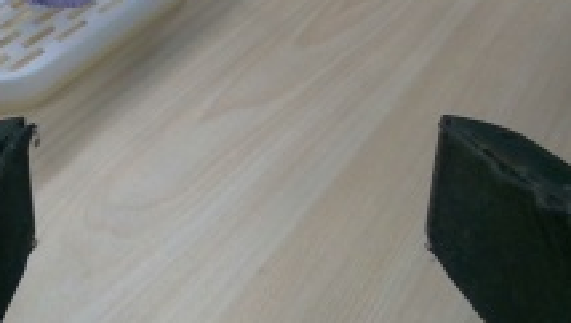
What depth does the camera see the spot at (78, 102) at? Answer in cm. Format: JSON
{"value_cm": 28.2}
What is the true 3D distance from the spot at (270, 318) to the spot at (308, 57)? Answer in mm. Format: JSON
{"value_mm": 161}
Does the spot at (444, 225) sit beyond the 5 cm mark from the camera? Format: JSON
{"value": true}
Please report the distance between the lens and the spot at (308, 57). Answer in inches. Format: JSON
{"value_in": 13.6}
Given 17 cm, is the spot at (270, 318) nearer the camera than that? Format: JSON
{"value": false}
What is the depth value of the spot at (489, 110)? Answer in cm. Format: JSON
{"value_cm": 35.6}
